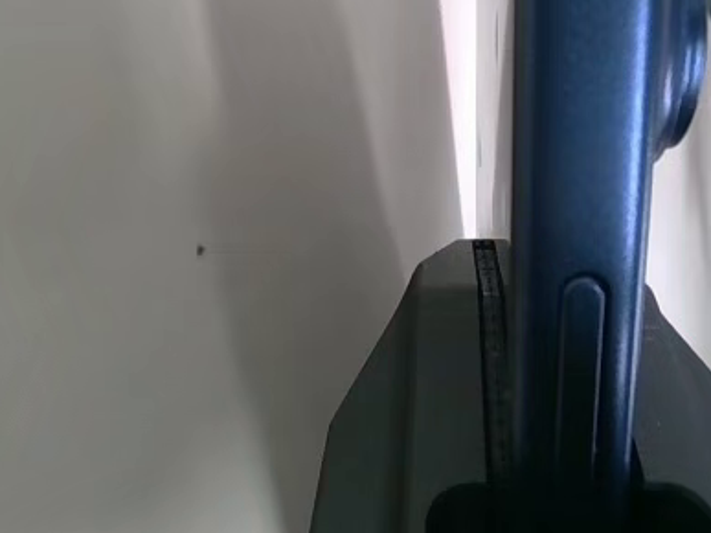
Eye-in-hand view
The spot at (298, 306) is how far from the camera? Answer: 10.8 centimeters.
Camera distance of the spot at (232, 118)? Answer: 9.8 centimeters.
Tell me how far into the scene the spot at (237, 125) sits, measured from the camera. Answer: 9.9 centimeters.
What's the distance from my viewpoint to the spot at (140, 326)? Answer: 9.2 centimeters.
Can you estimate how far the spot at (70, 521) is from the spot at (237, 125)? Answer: 5.1 centimeters.
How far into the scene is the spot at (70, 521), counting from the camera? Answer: 8.9 centimeters.
